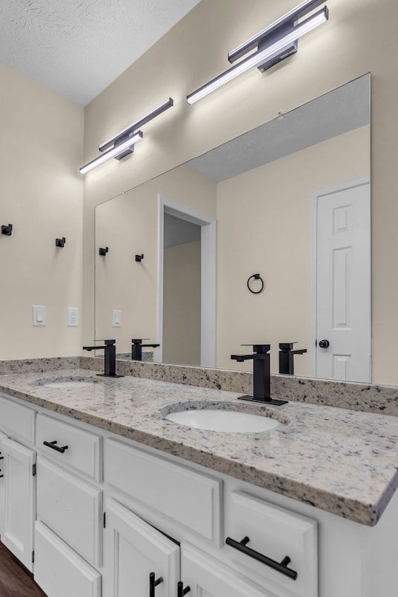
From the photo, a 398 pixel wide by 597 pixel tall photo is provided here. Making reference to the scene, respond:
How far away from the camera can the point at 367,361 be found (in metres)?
1.07

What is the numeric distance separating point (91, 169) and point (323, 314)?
176cm

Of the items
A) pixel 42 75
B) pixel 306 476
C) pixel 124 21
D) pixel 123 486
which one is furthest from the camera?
pixel 42 75

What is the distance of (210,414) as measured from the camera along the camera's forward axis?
46.1 inches

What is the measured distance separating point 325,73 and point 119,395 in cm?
130

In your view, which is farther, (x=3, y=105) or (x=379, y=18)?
(x=3, y=105)

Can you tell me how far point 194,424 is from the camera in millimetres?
1130

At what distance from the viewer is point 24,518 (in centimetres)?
137

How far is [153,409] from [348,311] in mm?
672

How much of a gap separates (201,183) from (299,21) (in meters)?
0.64

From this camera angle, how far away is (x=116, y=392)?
4.47ft

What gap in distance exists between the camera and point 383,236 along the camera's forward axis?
107 centimetres

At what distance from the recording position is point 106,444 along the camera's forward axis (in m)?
0.99

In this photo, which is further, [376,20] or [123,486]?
[376,20]

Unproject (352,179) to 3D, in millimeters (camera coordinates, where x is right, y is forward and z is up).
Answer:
(477, 1144, 366)

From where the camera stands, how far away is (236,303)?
1441 mm

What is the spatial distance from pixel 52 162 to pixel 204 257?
50.7 inches

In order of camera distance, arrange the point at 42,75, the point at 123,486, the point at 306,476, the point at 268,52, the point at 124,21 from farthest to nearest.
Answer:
the point at 42,75 → the point at 124,21 → the point at 268,52 → the point at 123,486 → the point at 306,476

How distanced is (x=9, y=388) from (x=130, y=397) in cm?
59

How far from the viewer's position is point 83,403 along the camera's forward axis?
1139 millimetres

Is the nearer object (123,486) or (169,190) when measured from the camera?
(123,486)

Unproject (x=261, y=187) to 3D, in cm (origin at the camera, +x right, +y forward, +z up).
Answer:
(24, 140, 42)

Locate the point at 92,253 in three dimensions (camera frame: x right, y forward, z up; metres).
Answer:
(-0.67, 2.31, 0.28)
